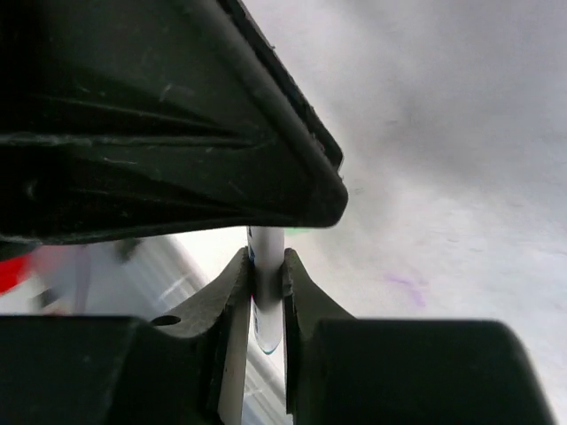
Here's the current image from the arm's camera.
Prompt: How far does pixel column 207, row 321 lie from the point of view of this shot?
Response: 74 millimeters

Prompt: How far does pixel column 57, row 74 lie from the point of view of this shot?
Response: 62 millimeters

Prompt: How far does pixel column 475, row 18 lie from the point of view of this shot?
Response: 134 millimeters

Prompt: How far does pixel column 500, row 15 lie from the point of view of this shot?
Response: 129 millimeters

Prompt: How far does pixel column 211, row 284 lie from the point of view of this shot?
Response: 103 millimeters

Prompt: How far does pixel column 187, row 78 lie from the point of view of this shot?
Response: 65 millimeters

